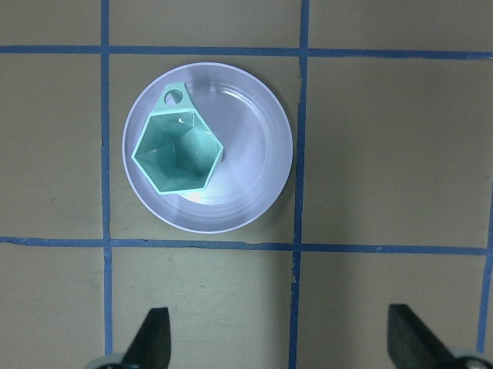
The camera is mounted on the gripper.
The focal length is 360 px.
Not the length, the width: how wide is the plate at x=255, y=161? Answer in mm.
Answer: That'd be about 205 millimeters.
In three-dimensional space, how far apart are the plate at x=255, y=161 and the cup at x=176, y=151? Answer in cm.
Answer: I get 9.8 centimeters.
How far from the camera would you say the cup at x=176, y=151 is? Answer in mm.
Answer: The depth is 442 millimeters.
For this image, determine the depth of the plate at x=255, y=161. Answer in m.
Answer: Its depth is about 0.442 meters.
